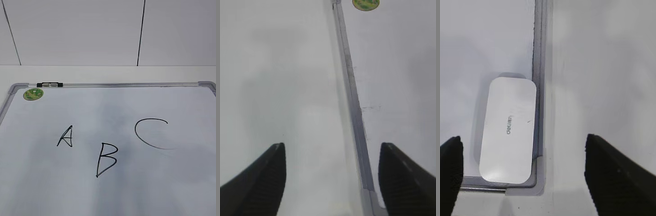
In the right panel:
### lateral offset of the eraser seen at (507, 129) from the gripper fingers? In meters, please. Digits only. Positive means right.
-0.017

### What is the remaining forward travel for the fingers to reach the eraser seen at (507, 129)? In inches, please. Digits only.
5.5

